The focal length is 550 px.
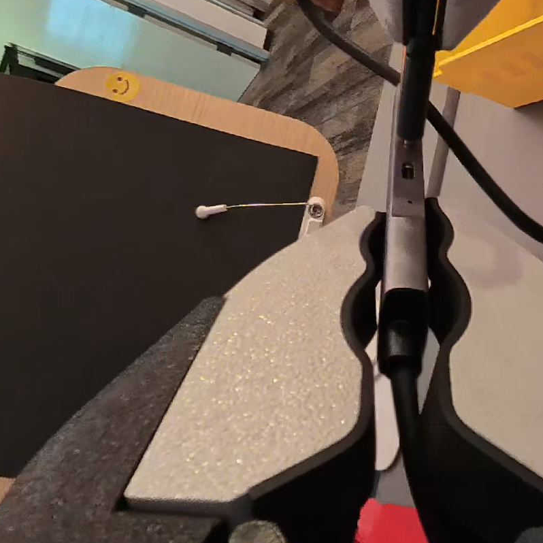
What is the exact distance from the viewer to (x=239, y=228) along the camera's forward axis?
45.9 cm

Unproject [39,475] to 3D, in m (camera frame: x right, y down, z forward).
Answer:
(-0.026, 0.024, 0.075)

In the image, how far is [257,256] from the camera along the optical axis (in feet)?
1.497

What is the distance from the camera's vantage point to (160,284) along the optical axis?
459 mm

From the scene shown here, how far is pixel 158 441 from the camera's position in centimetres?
7.6

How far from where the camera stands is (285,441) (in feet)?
0.239

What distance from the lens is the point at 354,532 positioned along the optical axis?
1.226ft

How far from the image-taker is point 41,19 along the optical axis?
4382 mm

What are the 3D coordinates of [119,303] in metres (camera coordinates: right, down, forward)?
(-0.107, 0.023, 0.461)

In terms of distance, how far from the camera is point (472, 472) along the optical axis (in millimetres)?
66

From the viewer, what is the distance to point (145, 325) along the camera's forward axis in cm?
45.8
